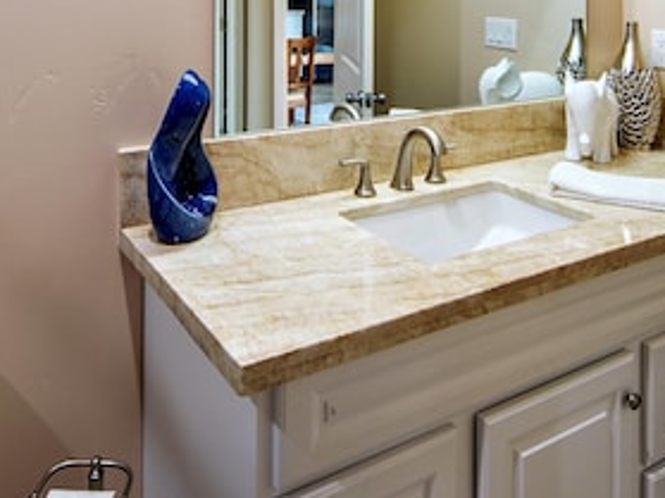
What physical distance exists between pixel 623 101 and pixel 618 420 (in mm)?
923

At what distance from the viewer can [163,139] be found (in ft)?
4.29

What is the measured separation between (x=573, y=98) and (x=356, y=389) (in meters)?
1.13

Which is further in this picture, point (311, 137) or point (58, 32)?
point (311, 137)

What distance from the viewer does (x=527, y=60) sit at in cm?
203

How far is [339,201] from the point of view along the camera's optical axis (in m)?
1.60

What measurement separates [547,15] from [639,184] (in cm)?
66

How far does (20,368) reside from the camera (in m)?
1.37

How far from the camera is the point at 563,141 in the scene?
2100 mm

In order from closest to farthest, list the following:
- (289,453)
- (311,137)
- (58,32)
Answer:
(289,453)
(58,32)
(311,137)

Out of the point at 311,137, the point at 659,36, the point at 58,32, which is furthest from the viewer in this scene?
the point at 659,36

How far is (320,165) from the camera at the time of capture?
1641 millimetres

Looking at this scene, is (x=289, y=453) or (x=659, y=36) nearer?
(x=289, y=453)

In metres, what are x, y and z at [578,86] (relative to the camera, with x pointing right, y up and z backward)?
(0.59, 0.40, -1.91)

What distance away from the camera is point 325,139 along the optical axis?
1.64 metres

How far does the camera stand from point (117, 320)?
1.45m

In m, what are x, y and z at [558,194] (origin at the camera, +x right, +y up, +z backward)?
(0.46, 0.12, -1.65)

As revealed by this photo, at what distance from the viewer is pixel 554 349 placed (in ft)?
4.43

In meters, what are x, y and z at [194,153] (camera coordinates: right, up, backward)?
(-0.25, 0.17, -1.38)

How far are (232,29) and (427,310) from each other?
72cm

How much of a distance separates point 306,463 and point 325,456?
31mm

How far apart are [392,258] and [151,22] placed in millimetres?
608

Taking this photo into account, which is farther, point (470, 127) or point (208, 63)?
point (470, 127)
